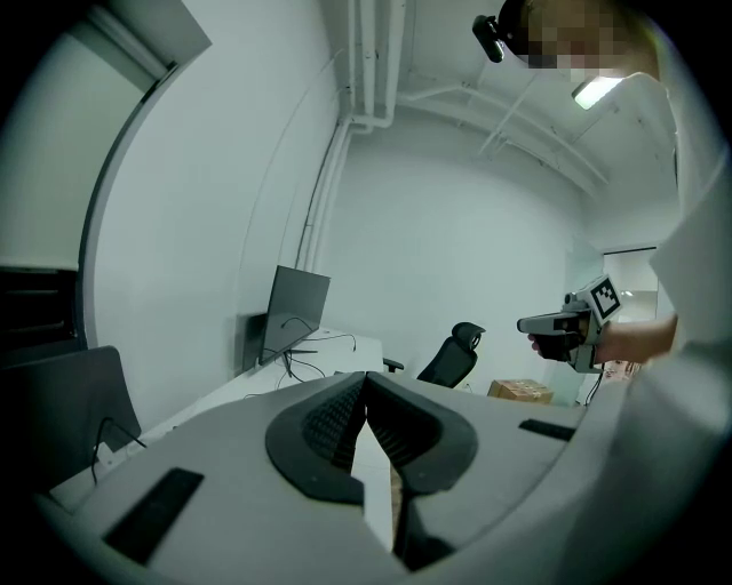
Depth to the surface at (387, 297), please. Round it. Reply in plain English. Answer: From where the picture was taken, the surface at (387, 297) is about 5 feet away.
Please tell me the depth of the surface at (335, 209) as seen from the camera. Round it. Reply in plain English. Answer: The surface at (335, 209) has a depth from the camera of 5 feet.
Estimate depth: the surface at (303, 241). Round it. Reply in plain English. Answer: The surface at (303, 241) has a depth from the camera of 4 feet.
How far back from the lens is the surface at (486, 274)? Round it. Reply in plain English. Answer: Seen from the camera, the surface at (486, 274) lies at a depth of 5 feet.
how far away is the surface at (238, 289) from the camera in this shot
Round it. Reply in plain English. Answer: From the viewpoint of this photo, the surface at (238, 289) is 2 feet away.
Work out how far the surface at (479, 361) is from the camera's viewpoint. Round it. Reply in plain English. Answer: From the viewpoint of this photo, the surface at (479, 361) is 5 feet away.
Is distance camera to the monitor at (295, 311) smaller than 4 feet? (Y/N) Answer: Y
